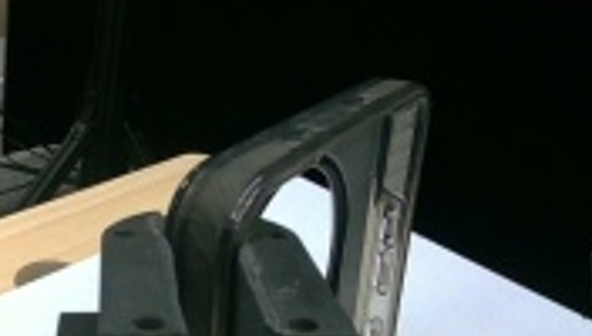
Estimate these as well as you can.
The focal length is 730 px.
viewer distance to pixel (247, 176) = 11 centimetres
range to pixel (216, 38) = 137 centimetres
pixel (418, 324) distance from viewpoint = 49 centimetres
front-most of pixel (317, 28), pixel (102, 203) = pixel (102, 203)
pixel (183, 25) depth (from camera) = 141 centimetres
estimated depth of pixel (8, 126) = 154 centimetres
